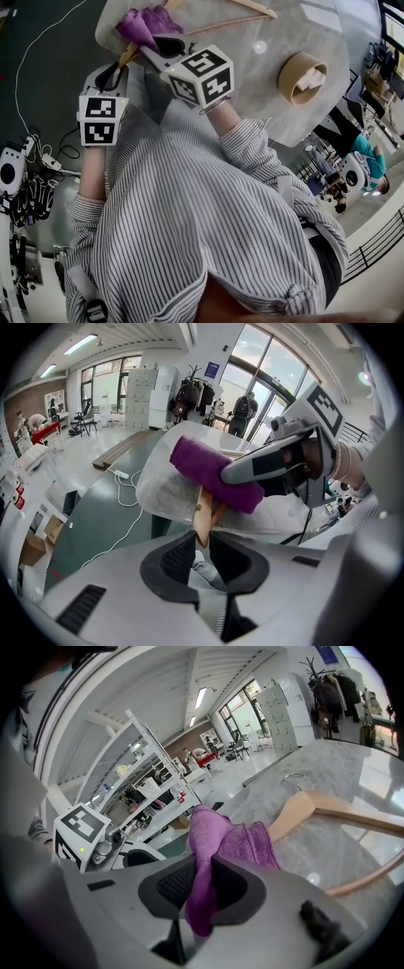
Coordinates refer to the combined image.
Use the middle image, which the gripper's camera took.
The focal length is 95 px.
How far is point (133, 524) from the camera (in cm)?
68.0
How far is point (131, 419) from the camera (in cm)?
219.5
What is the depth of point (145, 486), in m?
0.137
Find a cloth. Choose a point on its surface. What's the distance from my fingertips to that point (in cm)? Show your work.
Where the fingertips would meet: pixel (207, 528), depth ~ 11.0 cm
Cloth: pixel (215, 480), depth ~ 12.5 cm
Forward = object depth - fingertip depth = 12.5 - 11.0 = 1.5 cm
Right of the fingertips ~ 1.1 cm
Down from the fingertips ~ -5.9 cm
Total distance = sqrt(forward**2 + right**2 + down**2) = sqrt(1.5**2 + 1.1**2 + (-5.9)**2) = 6.2 cm
